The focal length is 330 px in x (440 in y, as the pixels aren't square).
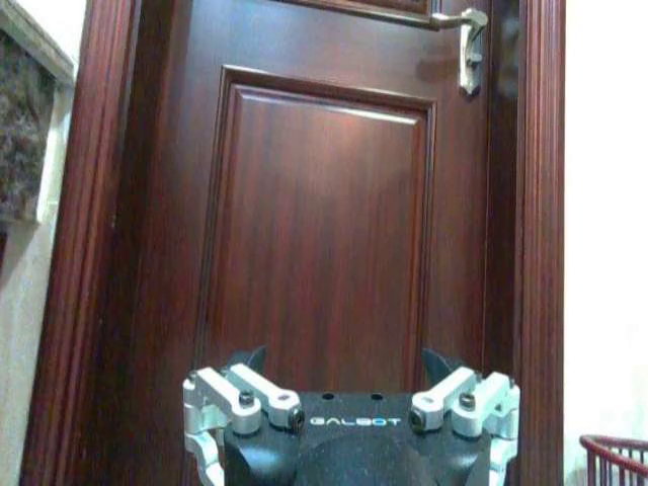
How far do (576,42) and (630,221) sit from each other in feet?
0.90

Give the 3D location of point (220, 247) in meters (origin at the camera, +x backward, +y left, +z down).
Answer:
(-0.633, 0.213, 0.001)

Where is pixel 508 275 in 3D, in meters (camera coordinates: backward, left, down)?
(-0.597, -0.322, 0.040)

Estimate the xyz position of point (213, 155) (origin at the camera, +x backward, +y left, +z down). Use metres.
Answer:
(-0.647, 0.232, -0.135)

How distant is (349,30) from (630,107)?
55.3 centimetres

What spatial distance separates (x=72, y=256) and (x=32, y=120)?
15.8 cm

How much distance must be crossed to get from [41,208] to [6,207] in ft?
0.17

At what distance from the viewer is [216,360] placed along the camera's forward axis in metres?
0.61

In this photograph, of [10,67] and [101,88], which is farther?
[101,88]

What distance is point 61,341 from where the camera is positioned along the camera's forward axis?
1.597 ft

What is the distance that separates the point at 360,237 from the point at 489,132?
0.32 m

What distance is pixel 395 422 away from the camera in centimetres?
12.4

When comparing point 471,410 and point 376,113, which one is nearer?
point 471,410

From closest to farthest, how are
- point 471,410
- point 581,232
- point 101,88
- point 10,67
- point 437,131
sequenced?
point 471,410 < point 10,67 < point 101,88 < point 581,232 < point 437,131

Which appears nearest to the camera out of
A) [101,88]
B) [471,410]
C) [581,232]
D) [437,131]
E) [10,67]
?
[471,410]

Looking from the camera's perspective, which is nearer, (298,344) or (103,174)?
(103,174)

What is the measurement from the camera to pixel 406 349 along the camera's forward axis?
652mm

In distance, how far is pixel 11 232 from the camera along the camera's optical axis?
499mm

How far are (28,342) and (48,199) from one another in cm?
16.4

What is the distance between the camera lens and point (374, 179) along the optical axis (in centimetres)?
67.6

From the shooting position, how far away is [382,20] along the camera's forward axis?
0.71 meters

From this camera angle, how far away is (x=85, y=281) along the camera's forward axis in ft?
1.65

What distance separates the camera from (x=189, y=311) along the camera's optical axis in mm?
617
